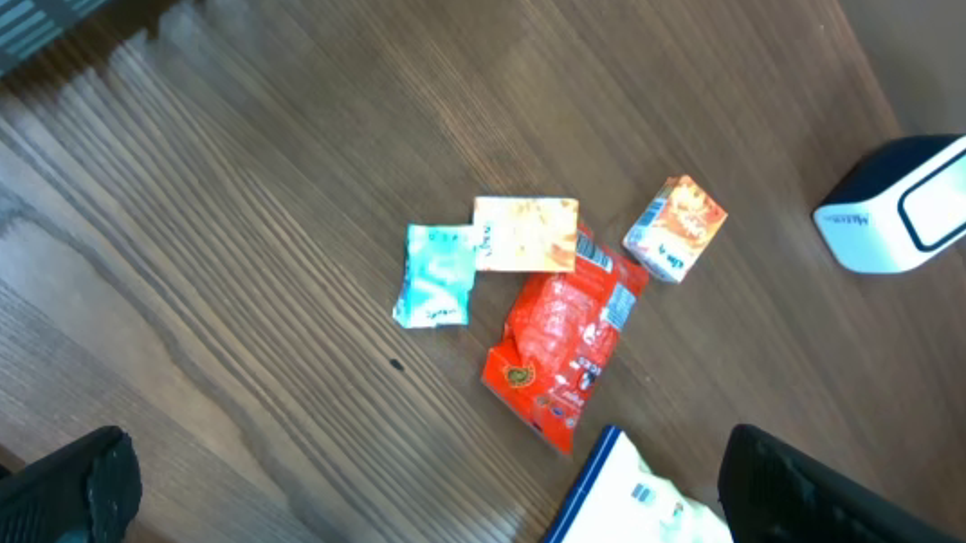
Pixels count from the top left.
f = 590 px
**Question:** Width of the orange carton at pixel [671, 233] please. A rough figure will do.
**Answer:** roughly 76 mm

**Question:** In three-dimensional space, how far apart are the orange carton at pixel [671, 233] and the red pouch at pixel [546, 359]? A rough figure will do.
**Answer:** roughly 147 mm

